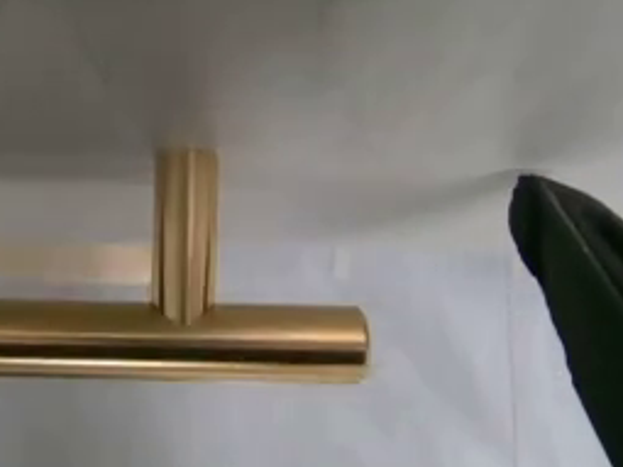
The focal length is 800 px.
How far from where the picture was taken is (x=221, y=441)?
0.50m

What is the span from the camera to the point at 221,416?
1.652 feet

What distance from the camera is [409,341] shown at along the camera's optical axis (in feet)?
1.71

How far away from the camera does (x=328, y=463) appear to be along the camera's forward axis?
0.52 m

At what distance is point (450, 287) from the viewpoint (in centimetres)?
52.7

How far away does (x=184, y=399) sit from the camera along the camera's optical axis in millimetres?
498

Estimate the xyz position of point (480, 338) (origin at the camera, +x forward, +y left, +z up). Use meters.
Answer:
(0.531, -0.101, -0.066)

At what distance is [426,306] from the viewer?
0.52 metres

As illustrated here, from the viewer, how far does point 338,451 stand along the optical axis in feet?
1.69

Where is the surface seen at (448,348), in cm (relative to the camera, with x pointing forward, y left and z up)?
(52.7, -8.2, -7.2)

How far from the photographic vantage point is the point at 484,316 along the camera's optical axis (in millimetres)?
531

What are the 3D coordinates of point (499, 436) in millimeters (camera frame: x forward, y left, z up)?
(534, -114, -127)
